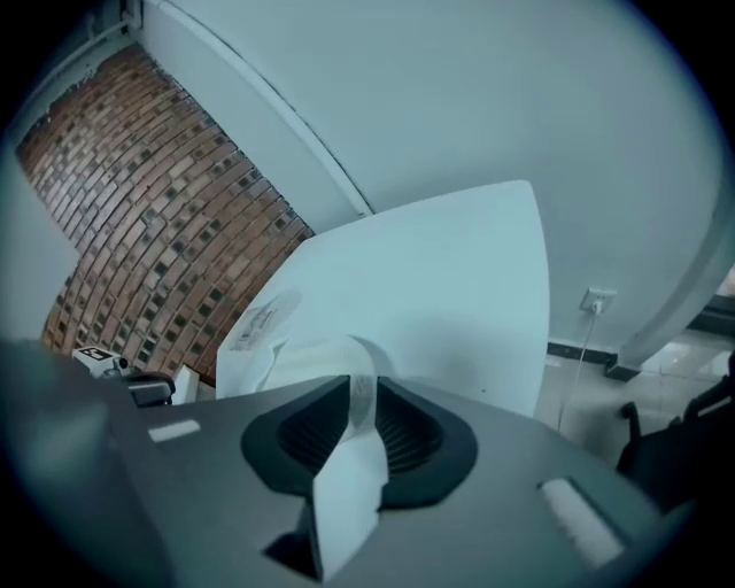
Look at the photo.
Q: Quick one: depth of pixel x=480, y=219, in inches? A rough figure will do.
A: 8 inches, roughly.
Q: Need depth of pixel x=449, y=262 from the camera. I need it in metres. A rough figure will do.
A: Depth: 0.19 metres.
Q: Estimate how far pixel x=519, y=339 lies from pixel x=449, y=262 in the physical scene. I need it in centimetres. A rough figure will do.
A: Around 11 centimetres.
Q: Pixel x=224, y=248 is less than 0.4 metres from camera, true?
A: Nope.
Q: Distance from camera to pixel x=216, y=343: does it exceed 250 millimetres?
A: Yep.
